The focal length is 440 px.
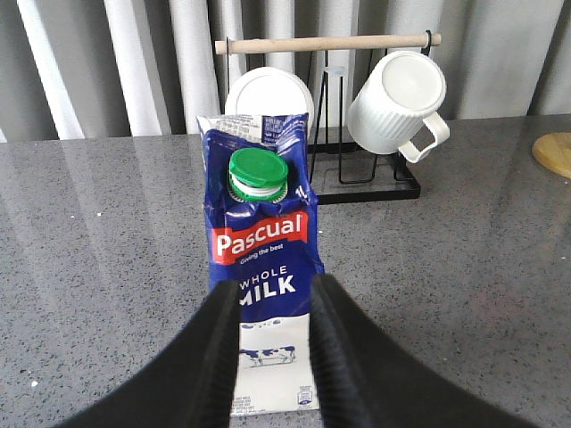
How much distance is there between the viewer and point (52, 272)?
16.74 inches

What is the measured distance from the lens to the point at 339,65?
0.636m

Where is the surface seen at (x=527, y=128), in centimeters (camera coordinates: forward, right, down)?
(68.2, 37.4, -10.1)

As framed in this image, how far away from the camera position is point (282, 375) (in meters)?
0.283

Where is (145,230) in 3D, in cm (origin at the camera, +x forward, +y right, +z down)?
(47.6, -15.2, 3.9)

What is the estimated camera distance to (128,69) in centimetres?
60.2

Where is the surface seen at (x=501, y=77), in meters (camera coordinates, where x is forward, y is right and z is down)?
(0.677, 0.331, -0.180)

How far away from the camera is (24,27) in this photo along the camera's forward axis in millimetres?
593

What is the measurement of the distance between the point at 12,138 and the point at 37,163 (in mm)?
92

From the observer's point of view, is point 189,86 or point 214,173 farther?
point 189,86

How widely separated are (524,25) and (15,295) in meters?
0.708

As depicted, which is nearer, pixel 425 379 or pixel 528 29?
pixel 425 379

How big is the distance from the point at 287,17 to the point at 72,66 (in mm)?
297

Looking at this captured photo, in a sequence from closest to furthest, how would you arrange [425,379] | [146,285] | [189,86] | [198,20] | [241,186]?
1. [425,379]
2. [241,186]
3. [146,285]
4. [198,20]
5. [189,86]

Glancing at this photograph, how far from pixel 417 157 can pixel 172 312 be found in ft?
0.982

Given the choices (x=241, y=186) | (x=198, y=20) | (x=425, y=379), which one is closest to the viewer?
(x=425, y=379)

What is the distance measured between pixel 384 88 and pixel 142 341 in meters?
0.317

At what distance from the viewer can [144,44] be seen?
1.920ft

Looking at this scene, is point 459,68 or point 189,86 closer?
point 189,86

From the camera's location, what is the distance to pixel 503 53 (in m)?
0.656

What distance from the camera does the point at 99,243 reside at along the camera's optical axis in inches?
18.07

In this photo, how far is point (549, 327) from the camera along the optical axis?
370 millimetres

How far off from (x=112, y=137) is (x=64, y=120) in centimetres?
6.8
